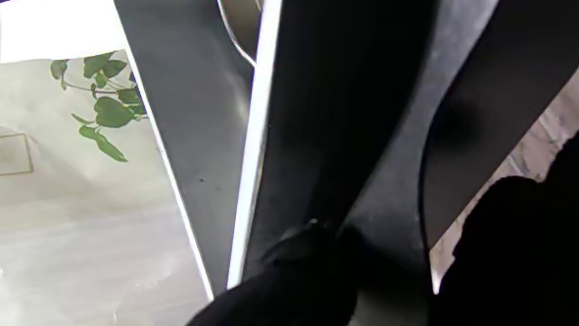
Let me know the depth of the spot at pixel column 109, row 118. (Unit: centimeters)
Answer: Around 105.4 cm
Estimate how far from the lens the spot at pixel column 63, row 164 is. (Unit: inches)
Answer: Around 39.2 in
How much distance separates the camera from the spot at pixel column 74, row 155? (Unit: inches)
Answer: Around 39.9 in
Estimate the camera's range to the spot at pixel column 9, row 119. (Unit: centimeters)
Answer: Around 103.7 cm
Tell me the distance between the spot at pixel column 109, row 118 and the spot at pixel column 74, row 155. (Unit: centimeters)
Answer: Around 9.2 cm
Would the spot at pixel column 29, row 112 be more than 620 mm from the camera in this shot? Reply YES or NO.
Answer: YES
